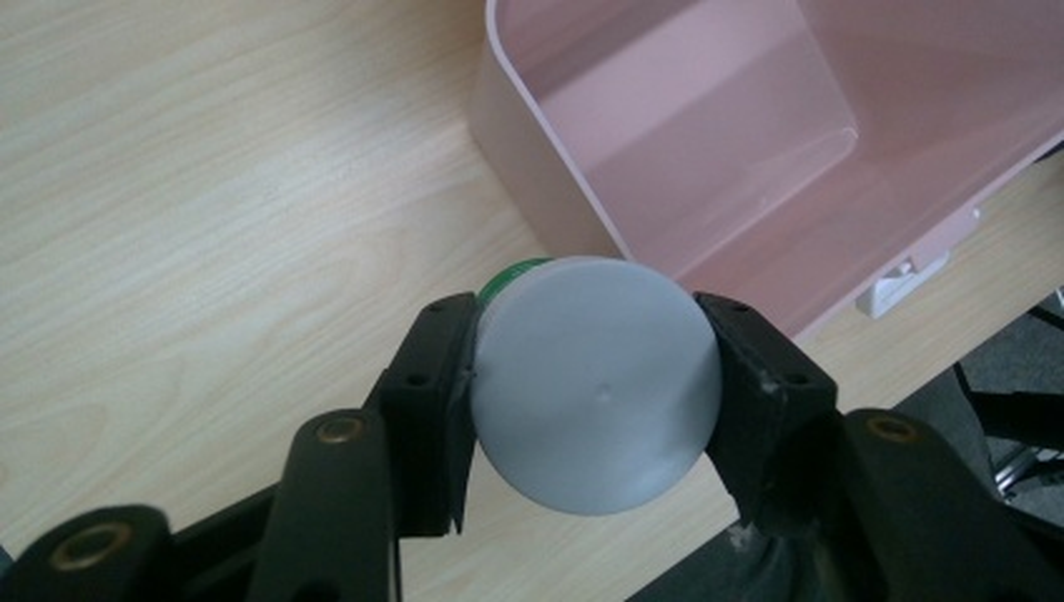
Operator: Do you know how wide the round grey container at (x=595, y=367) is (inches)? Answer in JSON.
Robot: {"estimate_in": 1.5}
